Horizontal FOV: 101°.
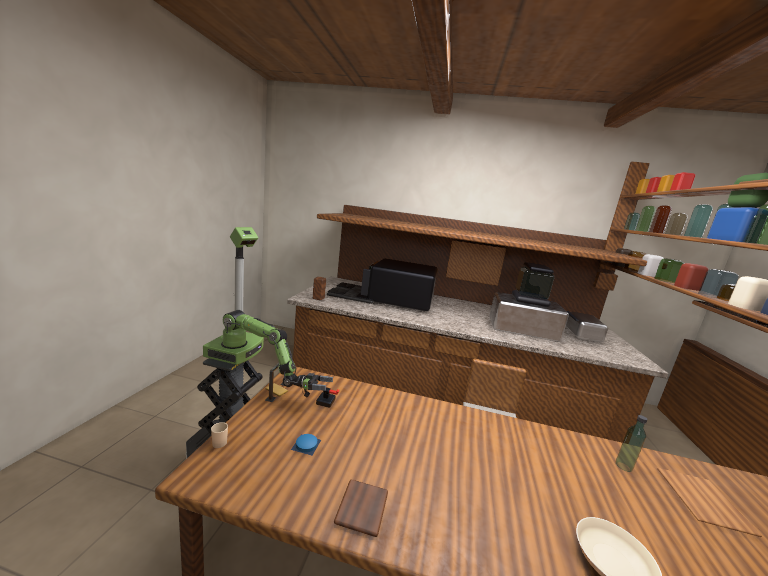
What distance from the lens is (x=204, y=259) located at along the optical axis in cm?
343.8

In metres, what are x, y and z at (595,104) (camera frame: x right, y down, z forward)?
(2.185, -1.895, 3.303)

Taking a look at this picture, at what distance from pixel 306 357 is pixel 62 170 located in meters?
2.284

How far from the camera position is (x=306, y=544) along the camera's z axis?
1124 mm

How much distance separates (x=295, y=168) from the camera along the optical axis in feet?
13.513

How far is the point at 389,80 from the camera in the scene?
3.436 metres

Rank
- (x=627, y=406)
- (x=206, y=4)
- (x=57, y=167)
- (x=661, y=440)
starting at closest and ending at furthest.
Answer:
1. (x=57, y=167)
2. (x=206, y=4)
3. (x=627, y=406)
4. (x=661, y=440)

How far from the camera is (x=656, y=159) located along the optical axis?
10.834 feet

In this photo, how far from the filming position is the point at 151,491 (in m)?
2.027

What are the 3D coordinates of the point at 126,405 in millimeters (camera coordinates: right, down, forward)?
(-2201, 1004, 2733)

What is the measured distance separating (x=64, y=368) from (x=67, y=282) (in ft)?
2.058

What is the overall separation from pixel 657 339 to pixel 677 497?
2.834 m

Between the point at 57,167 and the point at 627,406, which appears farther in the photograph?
the point at 627,406

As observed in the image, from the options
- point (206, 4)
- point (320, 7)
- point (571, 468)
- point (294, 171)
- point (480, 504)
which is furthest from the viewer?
point (294, 171)

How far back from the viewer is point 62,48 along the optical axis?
1.970m

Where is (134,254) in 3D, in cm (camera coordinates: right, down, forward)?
(-207.3, -27.8, 265.7)

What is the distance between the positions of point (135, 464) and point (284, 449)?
59.19 inches

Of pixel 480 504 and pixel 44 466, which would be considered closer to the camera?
pixel 480 504

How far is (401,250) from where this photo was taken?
3.853 metres

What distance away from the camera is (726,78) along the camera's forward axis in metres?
2.492

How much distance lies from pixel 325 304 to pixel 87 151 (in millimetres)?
2034

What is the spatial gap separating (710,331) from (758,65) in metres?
2.497
